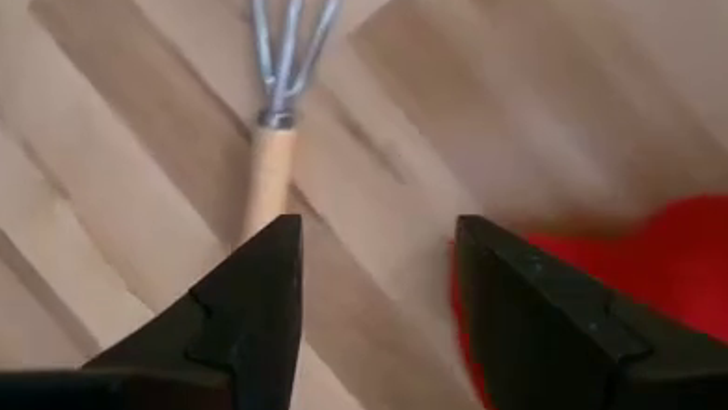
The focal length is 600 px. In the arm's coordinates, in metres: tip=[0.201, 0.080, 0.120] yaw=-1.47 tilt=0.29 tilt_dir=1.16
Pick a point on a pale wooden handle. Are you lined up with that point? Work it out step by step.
Pale wooden handle: pixel (272, 140)
Where the gripper would land: (446, 106)
Offset right in the picture ≈ -0.071 m
Offset up in the picture ≈ -0.018 m
Picture right, in the arm's axes = (cos(yaw), sin(yaw)) = (cos(-1.47), sin(-1.47)) = (0.101, -0.995)
Picture up, in the arm's axes = (-sin(yaw), cos(yaw)) = (0.995, 0.101)
Move = offset right × picture right + offset up × picture up = -0.071 × (0.101, -0.995) + (-0.018) × (0.995, 0.101) = (-0.025, 0.069) m
Target = tip + move = (0.201, 0.080) + (-0.025, 0.069) = (0.176, 0.149) m
Distance to move = √((-0.025)² + 0.069²) = 0.073 m
Lined up (within 0.02 m)? 0.073 ≥ 0.02, so no
